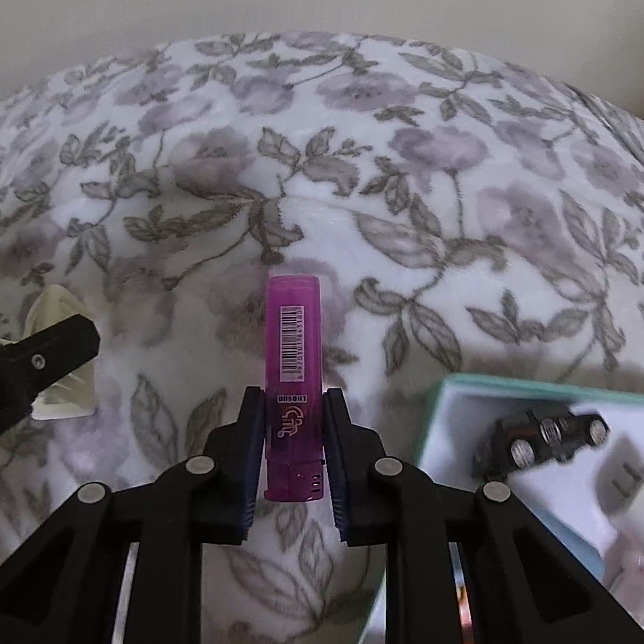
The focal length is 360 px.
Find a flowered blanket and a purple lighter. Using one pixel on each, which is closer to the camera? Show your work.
Flowered blanket: at (481, 215), depth: about 18.8 cm
Purple lighter: at (293, 299), depth: about 12.4 cm
Comparison: 12.4 < 18.8
Closer: purple lighter
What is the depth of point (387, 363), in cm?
16.8
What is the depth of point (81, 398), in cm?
13.4
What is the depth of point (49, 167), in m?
0.266
